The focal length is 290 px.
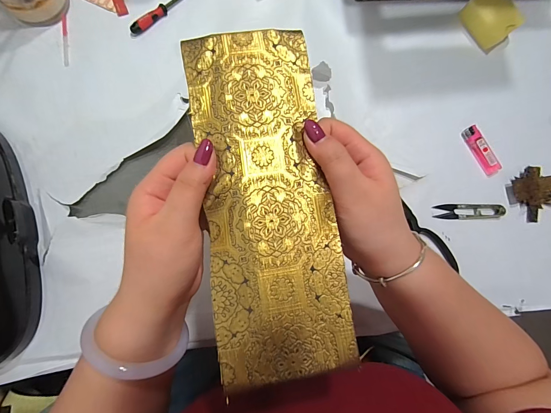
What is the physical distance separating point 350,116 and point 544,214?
31.9 centimetres

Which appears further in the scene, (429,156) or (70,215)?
(429,156)

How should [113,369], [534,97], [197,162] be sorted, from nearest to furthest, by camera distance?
1. [197,162]
2. [113,369]
3. [534,97]

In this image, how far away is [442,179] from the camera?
430 mm

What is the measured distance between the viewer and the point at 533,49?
1.533ft

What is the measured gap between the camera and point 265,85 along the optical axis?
8.63 inches

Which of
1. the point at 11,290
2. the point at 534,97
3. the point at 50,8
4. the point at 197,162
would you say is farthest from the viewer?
the point at 534,97

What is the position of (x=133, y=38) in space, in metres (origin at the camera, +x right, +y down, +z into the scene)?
(-0.202, -0.240, 0.418)

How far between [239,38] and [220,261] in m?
0.167

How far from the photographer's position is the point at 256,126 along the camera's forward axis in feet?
0.703

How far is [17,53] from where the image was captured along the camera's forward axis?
40.2 cm

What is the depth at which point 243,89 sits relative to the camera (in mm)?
217

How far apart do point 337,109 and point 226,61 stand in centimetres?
24.4

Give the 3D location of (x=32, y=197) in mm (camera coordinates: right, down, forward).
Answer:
(-315, -11, 380)

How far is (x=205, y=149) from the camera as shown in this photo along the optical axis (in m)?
0.202

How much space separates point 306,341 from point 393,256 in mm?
91

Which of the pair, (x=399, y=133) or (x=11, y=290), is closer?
(x=11, y=290)

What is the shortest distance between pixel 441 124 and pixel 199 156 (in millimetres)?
396

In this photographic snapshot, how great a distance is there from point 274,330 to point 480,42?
54.0 cm

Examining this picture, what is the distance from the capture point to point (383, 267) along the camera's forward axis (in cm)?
22.9

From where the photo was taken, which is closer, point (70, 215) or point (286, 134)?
point (286, 134)

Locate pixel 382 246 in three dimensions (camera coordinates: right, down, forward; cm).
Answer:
(8.0, 3.0, 21.8)

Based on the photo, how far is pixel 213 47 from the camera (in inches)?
8.61
